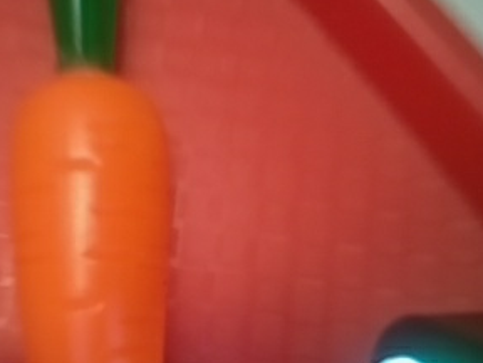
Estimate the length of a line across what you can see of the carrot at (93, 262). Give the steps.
Physical size ≈ 2.9 cm
Edges: (15, 262), (168, 262)
Size in the image = 168 - 15 = 153 px
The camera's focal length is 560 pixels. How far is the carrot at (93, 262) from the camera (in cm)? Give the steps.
Distance = focal length * physical size / size in the image = 560 * 2.9 / 153 = 10.6 cm
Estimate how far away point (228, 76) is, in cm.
12.9
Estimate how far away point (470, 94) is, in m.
0.114
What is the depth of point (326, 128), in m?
0.127
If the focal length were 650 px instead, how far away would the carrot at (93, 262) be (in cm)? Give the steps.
Distance = focal length * physical size / size in the image = 650 * 2.9 / 153 = 12.3 cm
